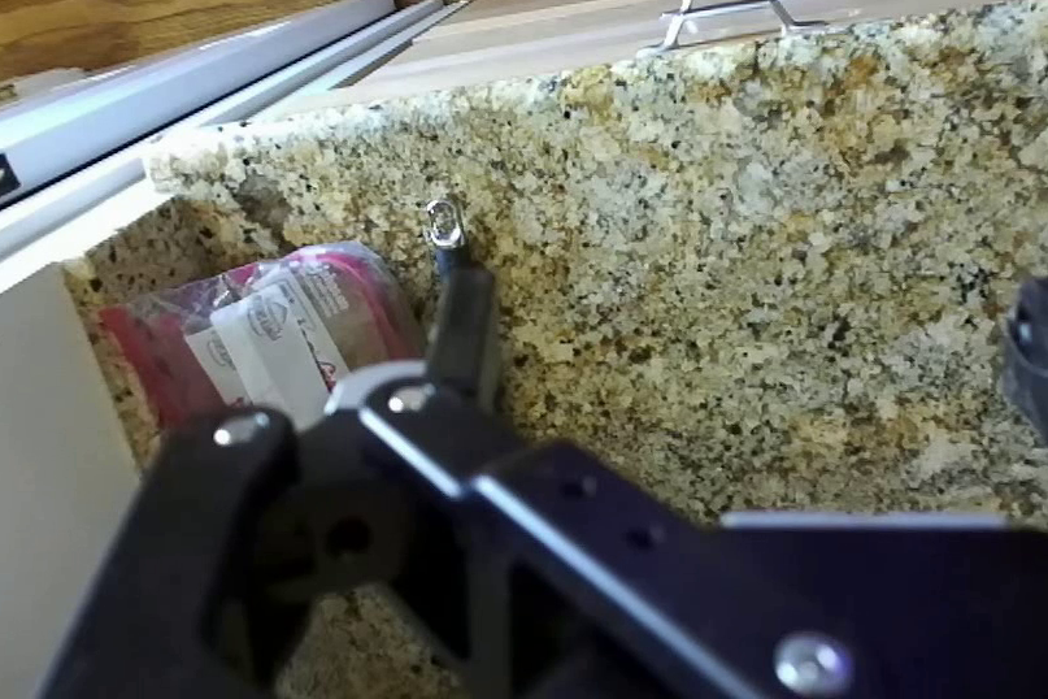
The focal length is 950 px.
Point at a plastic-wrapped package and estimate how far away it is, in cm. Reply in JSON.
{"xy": [248, 337], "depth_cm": 58.7}
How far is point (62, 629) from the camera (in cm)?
54.5
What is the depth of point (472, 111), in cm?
60.0
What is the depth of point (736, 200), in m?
0.60
